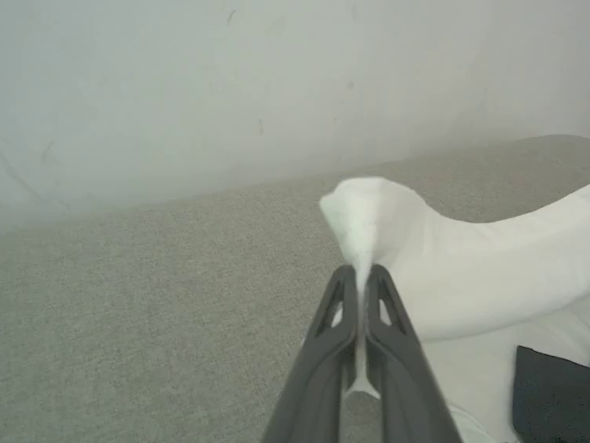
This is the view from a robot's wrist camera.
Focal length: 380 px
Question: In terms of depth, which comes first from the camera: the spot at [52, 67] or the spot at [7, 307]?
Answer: spot at [7, 307]

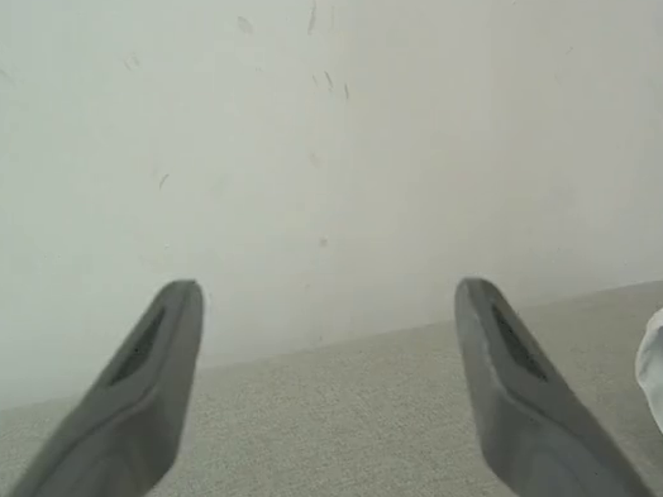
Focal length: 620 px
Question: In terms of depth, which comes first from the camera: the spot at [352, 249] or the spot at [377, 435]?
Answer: spot at [377, 435]

